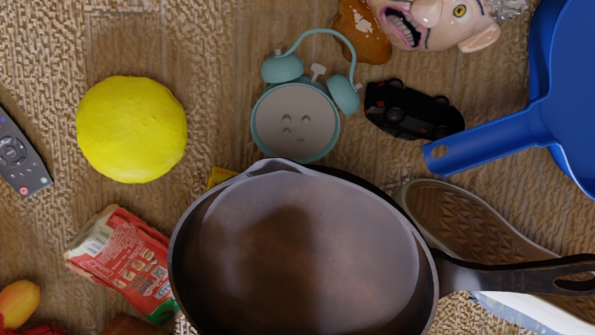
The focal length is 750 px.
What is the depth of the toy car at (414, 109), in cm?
63.7
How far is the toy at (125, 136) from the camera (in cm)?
63.0
